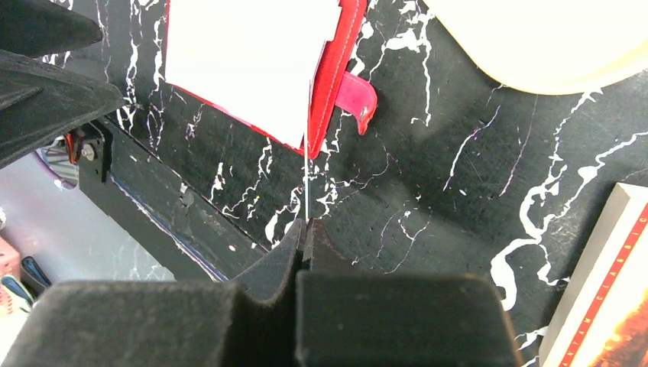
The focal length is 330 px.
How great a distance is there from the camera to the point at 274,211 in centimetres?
26.4

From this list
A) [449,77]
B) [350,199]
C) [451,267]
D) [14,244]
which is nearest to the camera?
[449,77]

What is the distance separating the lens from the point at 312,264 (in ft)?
0.296

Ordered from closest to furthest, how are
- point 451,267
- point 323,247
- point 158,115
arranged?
point 323,247 → point 451,267 → point 158,115

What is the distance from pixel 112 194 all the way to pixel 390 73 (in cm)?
35.3

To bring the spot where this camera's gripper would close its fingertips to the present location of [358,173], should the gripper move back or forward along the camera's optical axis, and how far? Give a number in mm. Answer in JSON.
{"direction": "forward", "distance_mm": 69}

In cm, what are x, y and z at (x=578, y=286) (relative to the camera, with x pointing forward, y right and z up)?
(15.8, 12.3, -4.8)

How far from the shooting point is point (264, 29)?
21.2 centimetres

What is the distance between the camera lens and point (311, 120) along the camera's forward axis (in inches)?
8.50

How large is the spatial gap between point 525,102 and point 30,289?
31.45 inches

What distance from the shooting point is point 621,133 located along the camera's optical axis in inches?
5.78

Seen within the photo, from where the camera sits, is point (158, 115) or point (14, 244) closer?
point (158, 115)

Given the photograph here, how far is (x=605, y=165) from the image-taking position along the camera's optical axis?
153mm

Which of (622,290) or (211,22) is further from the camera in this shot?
(211,22)

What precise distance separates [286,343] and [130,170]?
360 millimetres

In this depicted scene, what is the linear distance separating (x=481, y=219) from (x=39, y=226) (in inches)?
25.77

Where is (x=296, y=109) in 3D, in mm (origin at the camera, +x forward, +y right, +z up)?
(214, -18, 50)

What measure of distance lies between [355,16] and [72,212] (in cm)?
47.3

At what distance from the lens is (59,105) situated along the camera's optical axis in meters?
0.163

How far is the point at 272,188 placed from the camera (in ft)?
0.849

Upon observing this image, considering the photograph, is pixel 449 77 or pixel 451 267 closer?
pixel 449 77

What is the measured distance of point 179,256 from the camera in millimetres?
348

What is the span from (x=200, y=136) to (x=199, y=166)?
2.8 centimetres

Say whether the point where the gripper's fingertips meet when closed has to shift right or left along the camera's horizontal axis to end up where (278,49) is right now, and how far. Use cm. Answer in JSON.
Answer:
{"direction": "left", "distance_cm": 2.1}

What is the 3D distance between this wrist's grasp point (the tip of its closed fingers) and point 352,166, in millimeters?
81

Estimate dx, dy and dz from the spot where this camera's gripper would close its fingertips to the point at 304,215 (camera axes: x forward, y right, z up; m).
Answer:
(0.101, -0.007, -0.004)

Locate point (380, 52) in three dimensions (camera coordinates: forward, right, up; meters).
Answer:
(0.190, 0.032, 0.077)
